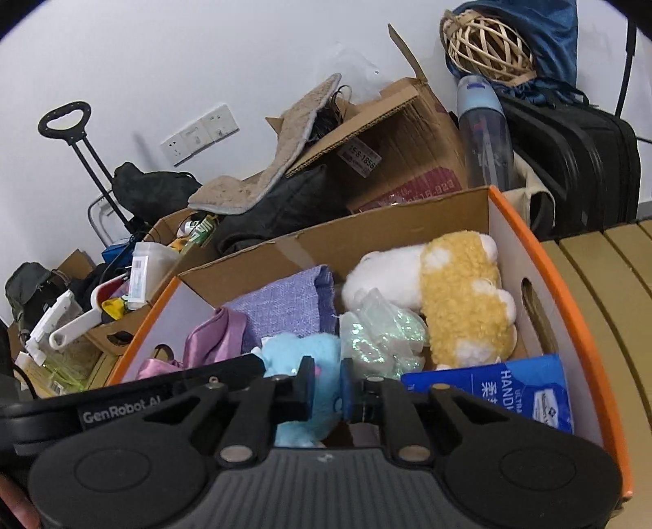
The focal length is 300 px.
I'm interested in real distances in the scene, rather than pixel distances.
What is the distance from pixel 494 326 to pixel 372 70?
0.640 meters

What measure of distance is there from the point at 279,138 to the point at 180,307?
0.303m

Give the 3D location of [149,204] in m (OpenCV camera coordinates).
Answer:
(-0.428, -0.218, 0.620)

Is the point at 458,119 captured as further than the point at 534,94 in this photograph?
No

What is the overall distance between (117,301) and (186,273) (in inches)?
5.11

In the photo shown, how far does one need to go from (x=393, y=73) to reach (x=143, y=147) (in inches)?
29.86

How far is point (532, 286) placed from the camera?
14.3 centimetres

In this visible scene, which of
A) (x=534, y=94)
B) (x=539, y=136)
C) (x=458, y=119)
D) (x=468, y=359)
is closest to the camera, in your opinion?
(x=468, y=359)

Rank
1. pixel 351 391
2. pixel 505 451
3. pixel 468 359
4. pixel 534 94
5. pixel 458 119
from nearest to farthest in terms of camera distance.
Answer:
pixel 505 451 → pixel 351 391 → pixel 468 359 → pixel 458 119 → pixel 534 94

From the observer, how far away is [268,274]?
0.947 feet

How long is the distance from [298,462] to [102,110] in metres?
1.126

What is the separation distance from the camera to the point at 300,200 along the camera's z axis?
298 mm

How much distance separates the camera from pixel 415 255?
0.199 metres

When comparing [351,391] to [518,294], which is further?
[518,294]

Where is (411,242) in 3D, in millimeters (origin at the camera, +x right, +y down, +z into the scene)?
(69, -43, 239)

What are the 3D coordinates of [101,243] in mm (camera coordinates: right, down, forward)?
(-946, -216, 1004)

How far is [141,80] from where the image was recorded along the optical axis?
1.940 feet

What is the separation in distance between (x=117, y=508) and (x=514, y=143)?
46.3 cm

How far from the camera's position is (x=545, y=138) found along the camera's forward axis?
0.712 feet

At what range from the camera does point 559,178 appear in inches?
8.54

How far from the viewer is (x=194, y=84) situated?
61.8cm

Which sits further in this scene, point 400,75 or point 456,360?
point 400,75

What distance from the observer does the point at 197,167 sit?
2.602 feet
